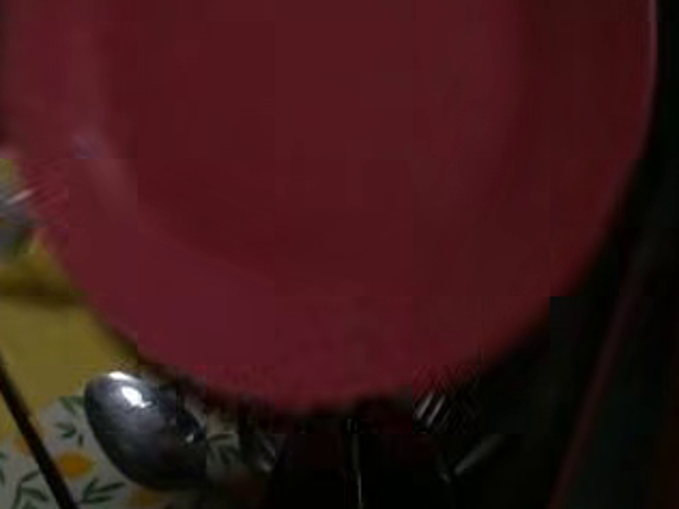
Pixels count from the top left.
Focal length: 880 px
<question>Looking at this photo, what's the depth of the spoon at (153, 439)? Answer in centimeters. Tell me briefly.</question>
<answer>The spoon at (153, 439) lies at roughly 38.2 cm from the camera.</answer>
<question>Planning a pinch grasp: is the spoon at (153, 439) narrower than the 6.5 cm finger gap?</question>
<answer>Yes.</answer>
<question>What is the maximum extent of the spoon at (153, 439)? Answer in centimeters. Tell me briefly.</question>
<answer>The estimated length of the spoon at (153, 439) is 6.5 cm.</answer>
